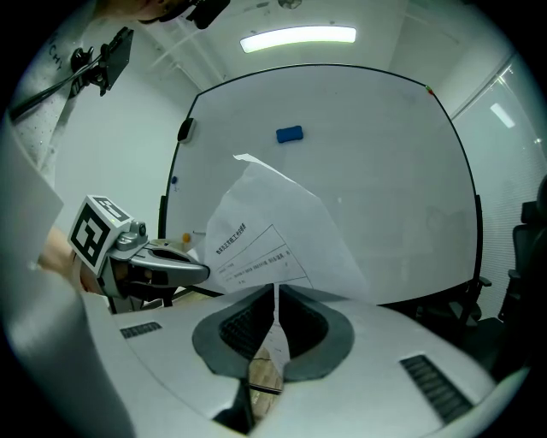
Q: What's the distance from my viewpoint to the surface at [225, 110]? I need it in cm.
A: 38.6
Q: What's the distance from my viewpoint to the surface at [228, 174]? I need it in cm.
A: 34.9
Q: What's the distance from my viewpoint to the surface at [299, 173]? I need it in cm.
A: 30.3
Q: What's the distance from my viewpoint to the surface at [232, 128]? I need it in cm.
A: 36.5
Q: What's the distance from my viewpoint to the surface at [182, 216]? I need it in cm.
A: 38.3
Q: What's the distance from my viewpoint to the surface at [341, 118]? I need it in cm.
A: 29.1
